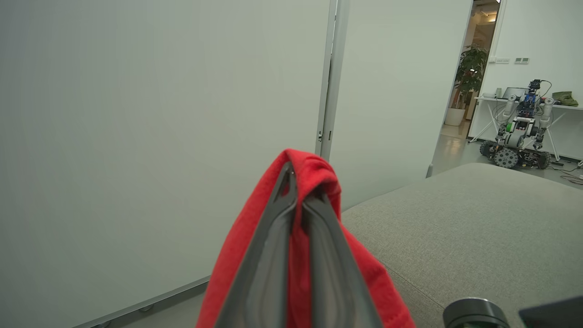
The surface at (497,299) and the surface at (219,31): distance? Measure in centimetres.
Answer: 72.4 cm
The surface at (427,85) and the surface at (253,98): distance? Measure in centimetres.
Answer: 90.3 cm
The surface at (392,65) and the surface at (280,61): distance? Measure in centimetres.
Answer: 51.5 cm
Can you tell how far the surface at (88,64) is from the camera? Measure in centimetres.
Answer: 37.9 cm
distance from camera to the surface at (392,65)? Measure in centimetres.
Answer: 88.1 cm
At what distance from the camera does the surface at (427,85) appear? Measure in centimetres.
Answer: 106.6 cm
What distance is the surface at (497,299) from the camera at? Measure in centimetres.
Answer: 33.4 cm
whether the surface at (253,98) is farther from the viewer than the surface at (219,31)
Answer: Yes
